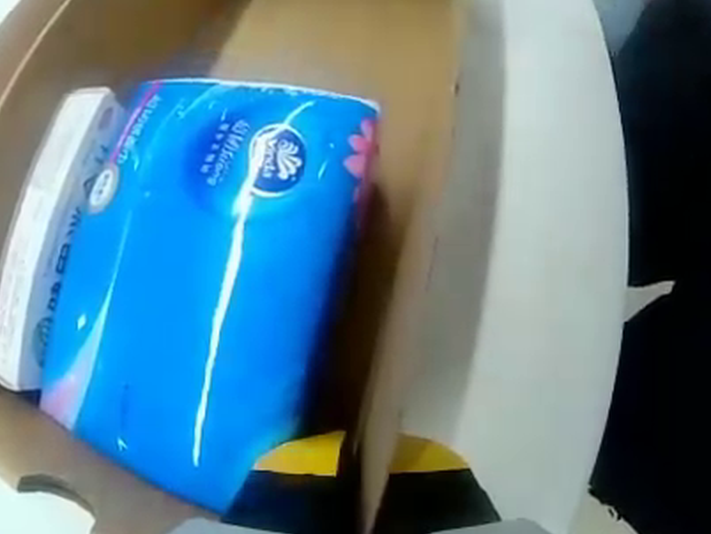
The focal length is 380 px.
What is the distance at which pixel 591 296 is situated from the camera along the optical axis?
0.487 feet

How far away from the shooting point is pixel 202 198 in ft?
0.319

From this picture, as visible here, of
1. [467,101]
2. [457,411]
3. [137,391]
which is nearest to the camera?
[137,391]

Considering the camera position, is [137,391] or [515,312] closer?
[137,391]

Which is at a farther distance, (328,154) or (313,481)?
(328,154)

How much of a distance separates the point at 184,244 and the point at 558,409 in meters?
0.160

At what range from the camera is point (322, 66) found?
0.172 metres

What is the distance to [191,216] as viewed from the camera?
97 mm

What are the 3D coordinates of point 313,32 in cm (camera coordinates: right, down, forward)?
(-2.3, -13.1, 17.9)

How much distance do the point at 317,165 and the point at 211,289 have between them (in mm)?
44

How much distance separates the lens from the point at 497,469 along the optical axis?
13.7cm

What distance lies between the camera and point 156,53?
0.499 feet

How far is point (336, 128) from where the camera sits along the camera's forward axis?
0.337ft

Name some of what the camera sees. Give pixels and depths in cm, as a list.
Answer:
- open cardboard shoe box (298, 0): 18.5 cm
- white table (527, 230): 15.5 cm
- white carton (41, 257): 9.5 cm
- blue soft tissue pack (227, 283): 9.3 cm

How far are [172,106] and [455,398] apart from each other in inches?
6.04

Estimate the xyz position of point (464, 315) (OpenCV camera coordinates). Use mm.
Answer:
(45, 20, 150)

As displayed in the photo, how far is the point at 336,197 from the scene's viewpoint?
0.332ft
